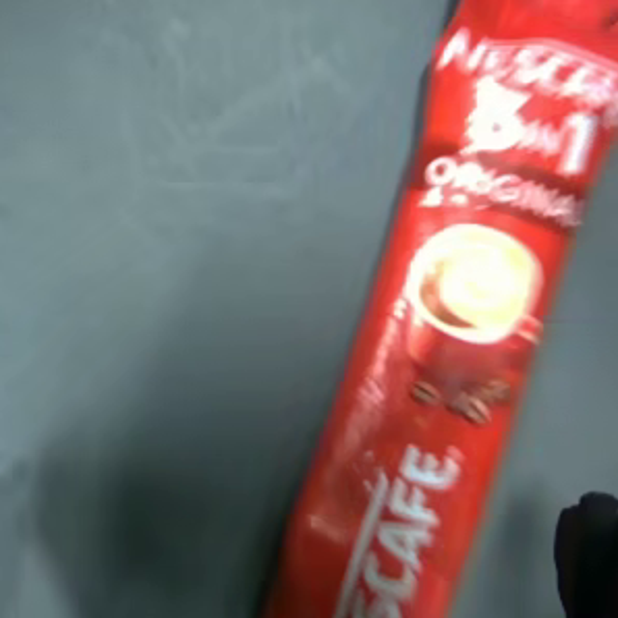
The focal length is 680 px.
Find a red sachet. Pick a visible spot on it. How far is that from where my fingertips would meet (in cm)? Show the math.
Where the fingertips would meet: pixel (272, 529), depth ≈ 9.5 cm
Red sachet: pixel (552, 42), depth ≈ 9.6 cm
Forward = object depth - fingertip depth = 9.6 - 9.5 = 0.1 cm
Right of the fingertips ≈ 4.0 cm
Down from the fingertips ≈ -6.9 cm
Straight-line distance = sqrt(forward^2 + right^2 + down^2) = sqrt(0.1^2 + 4.0^2 + (-6.9)^2) = 8.0 cm
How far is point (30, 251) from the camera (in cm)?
10.5
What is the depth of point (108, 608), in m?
0.110
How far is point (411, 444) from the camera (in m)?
0.098
